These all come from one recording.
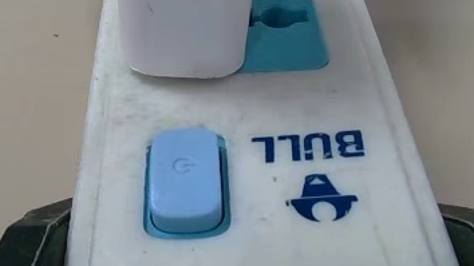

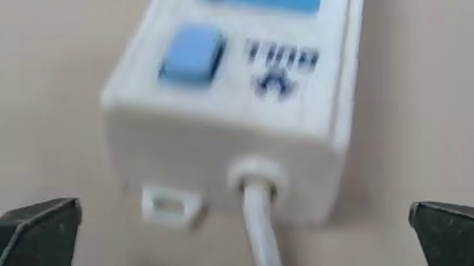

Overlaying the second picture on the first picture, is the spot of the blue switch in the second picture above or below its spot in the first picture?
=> above
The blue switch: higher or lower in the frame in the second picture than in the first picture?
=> higher
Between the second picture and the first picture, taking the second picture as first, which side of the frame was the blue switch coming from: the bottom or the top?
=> the top
